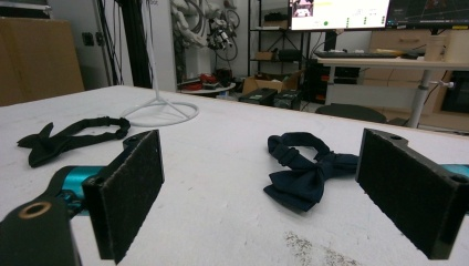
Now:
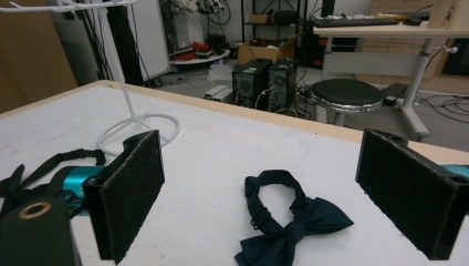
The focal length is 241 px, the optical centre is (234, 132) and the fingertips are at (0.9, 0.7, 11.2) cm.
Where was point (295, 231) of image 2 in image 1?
[323, 166]
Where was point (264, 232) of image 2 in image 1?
[293, 167]
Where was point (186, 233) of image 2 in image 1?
[213, 174]
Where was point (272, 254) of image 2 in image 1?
[303, 182]
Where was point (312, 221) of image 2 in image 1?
[338, 162]
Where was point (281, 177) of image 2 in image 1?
[303, 137]
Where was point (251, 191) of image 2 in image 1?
[275, 146]
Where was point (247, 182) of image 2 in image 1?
[270, 140]
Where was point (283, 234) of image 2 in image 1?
[312, 168]
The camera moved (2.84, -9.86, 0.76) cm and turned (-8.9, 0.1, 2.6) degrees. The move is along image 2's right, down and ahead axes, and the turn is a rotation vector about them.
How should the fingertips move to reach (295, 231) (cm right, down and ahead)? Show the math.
Match in image 1: (323, 166)
Lens distortion: small
Corrected for the turn = (323, 166) rotated by (8.9, -0.1, -2.6) degrees = (322, 124)
Disparity in y = 124 − 231 = -107 px
Pixels from centre = 124 − 132 = -8 px
Depth = (focal length × move down − pixels from centre × move ahead) ÷ disparity = (241 × (-9.86) − (-8) × 0.76) ÷ (-107) = (-2376.26 − (-6.08)) ÷ (-107) = -2370.18 ÷ (-107) = 22.2 cm
Right of the camera = (x − centre x) × depth ÷ focal length = (295 − 234) × 22.2 ÷ 241 = 5.6 cm
Down from the camera = (y − centre y) × depth ÷ focal length = (231 − 132) × 22.2 ÷ 241 = 9.1 cm
Offset = (right, down, depth) − fingertips = (5.6, 9.1, 22.2) − (0.9, 0.7, 11.2) = (4.7, 8.4, 11.0) cm
Is that point where the fingertips would close? no
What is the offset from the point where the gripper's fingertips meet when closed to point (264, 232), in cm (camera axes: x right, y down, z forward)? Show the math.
Match in image 1: (293, 167)
Lens distortion: small
Corrected for the turn = (293, 167) rotated by (8.9, -0.1, -2.6) degrees = (293, 127)
Disparity in y = 127 − 232 = -105 px
Pixels from centre = 127 − 132 = -5 px
Depth = (focal length × move down − pixels from centre × move ahead) ÷ disparity = (241 × (-9.86) − (-5) × 0.76) ÷ (-105) = (-2376.26 − (-3.8)) ÷ (-105) = -2372.46 ÷ (-105) = 22.6 cm
Right of the camera = (x − centre x) × depth ÷ focal length = (264 − 234) × 22.6 ÷ 241 = 2.8 cm
Down from the camera = (y − centre y) × depth ÷ focal length = (232 − 132) × 22.6 ÷ 241 = 9.4 cm
Offset = (right, down, depth) − fingertips = (2.8, 9.4, 22.6) − (0.9, 0.7, 11.2) = (1.9, 8.7, 11.4) cm
Is that point where the fingertips would close? no
